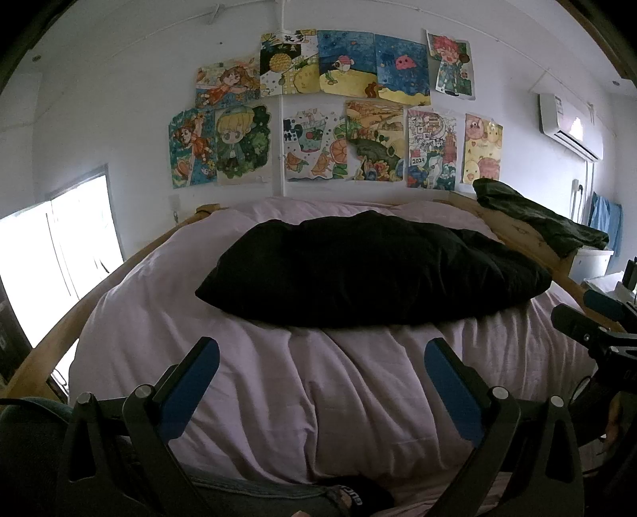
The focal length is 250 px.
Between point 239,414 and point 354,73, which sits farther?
point 354,73

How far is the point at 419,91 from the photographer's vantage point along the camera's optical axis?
80.4 centimetres

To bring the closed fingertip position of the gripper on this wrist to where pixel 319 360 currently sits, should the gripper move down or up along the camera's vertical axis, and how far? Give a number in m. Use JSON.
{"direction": "down", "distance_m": 0.070}

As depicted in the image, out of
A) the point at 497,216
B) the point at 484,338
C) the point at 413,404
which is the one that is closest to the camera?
the point at 413,404

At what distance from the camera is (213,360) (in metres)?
0.10

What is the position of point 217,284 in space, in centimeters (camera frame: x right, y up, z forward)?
(-12.5, -2.2, 27.2)

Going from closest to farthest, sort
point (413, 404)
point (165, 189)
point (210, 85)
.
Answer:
point (413, 404)
point (210, 85)
point (165, 189)

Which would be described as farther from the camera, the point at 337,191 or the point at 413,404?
the point at 337,191

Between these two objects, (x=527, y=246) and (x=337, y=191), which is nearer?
(x=527, y=246)

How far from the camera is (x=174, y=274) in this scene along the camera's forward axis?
34.8 centimetres

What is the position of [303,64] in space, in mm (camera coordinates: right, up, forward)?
(-71, 830, 740)

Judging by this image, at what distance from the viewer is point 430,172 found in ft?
3.22

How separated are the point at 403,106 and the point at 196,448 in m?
1.21

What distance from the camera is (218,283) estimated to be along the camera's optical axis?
27.3cm

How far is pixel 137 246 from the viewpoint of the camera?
1.09 m

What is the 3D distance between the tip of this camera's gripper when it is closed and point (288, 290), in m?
0.15

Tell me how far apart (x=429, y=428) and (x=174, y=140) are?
1286 millimetres

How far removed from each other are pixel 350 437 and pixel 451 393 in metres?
0.18

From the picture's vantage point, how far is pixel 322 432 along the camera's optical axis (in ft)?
0.67

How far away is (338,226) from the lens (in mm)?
377

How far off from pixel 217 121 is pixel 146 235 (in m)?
0.71

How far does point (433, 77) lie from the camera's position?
76.9 cm

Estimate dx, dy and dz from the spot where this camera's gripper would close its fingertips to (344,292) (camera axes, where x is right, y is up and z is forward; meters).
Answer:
(0.027, 0.005, 0.142)

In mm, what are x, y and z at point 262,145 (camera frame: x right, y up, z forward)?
(-246, 505, 912)

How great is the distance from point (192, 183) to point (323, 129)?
0.64 meters

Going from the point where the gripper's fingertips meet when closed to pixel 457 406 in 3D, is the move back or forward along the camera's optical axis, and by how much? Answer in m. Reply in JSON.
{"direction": "back", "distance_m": 0.061}

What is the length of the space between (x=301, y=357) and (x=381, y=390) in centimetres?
9.7
